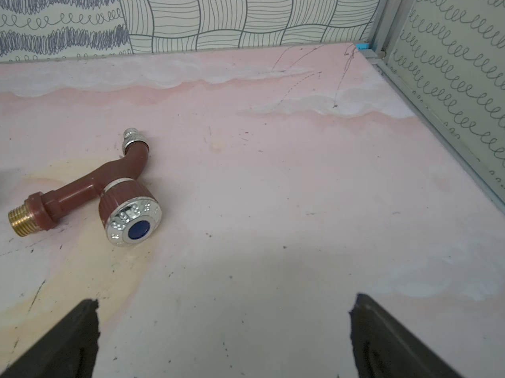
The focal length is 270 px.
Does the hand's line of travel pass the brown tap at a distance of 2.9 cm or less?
no
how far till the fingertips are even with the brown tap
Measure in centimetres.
approx. 8.0 cm
